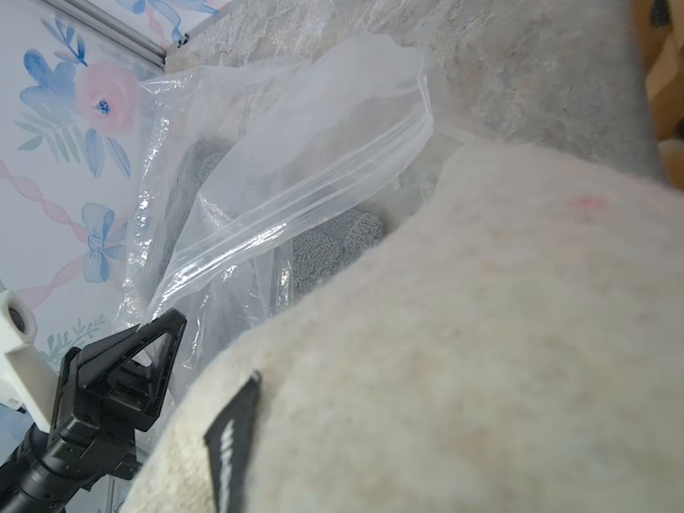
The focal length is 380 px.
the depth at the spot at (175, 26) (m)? 0.721
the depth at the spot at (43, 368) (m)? 0.235
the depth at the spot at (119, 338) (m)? 0.268
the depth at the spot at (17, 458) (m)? 0.242
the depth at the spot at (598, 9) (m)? 0.348
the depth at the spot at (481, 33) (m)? 0.399
